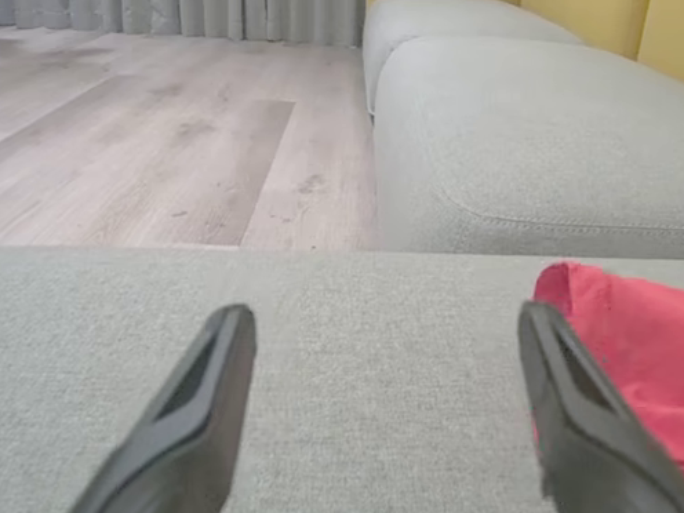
* **the surface at column 577, row 159 depth value:** 0.68 m.
* **the surface at column 509, row 44 distance from viewpoint:** 1.36 m.
* **the surface at column 316, row 119 range from camera:** 2.14 m.
* **the surface at column 219, row 127 camera range:** 1.99 m.
